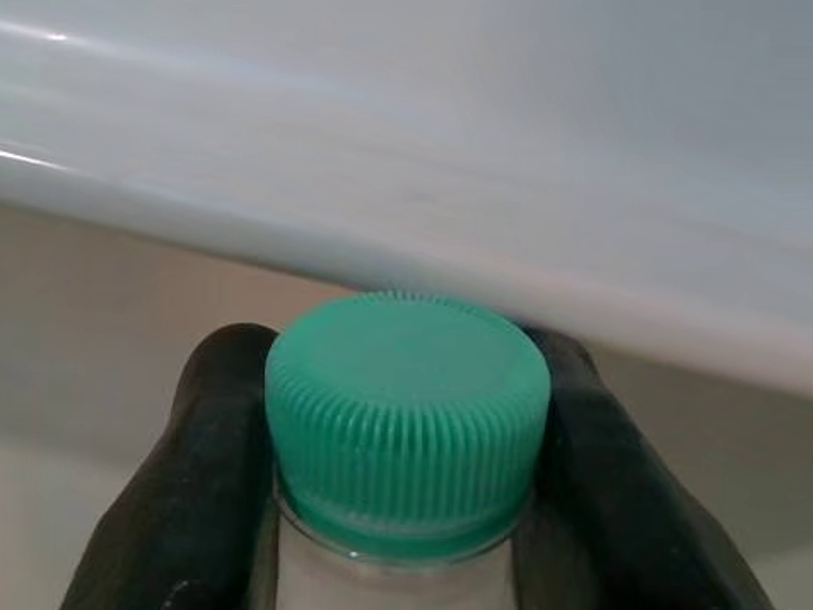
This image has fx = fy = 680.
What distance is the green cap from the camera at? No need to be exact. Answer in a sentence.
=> It's roughly 7 cm from the lens.
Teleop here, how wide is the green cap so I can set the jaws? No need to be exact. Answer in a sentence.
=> My estimate is 3 cm.
